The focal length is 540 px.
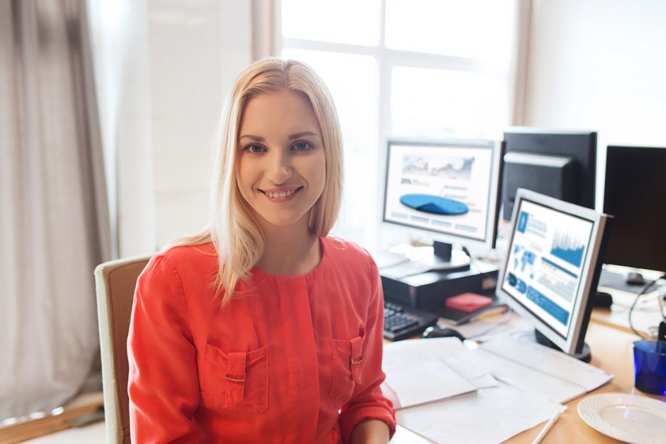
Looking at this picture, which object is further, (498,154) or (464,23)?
(464,23)

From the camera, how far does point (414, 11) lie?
3.08 meters

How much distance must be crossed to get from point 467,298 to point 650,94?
1983 mm

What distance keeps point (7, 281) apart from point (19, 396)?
471 millimetres

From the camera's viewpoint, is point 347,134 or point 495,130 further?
point 495,130

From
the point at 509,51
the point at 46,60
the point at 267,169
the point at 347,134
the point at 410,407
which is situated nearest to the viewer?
the point at 267,169

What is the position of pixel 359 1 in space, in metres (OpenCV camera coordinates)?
(0.14, -1.17, 2.89)

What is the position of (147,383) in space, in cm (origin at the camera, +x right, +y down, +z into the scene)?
(-30, 26, 87)

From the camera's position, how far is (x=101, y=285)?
1.02 meters

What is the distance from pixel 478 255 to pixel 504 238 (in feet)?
2.25

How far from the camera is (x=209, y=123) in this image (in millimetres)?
2236

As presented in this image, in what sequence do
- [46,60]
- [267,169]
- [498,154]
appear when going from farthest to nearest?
[46,60]
[498,154]
[267,169]

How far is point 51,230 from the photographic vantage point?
7.31ft

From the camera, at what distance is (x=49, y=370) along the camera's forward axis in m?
2.21

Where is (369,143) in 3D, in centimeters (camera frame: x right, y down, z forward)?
(21, -45, 308)

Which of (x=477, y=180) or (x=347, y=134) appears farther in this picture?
(x=347, y=134)

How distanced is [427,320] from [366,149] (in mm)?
1621

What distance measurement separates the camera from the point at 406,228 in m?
2.03

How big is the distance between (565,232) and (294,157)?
746 mm

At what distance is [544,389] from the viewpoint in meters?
1.23

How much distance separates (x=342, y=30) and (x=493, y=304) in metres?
1.73

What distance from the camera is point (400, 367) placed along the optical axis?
1.33 m

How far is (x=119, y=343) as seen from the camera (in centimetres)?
102
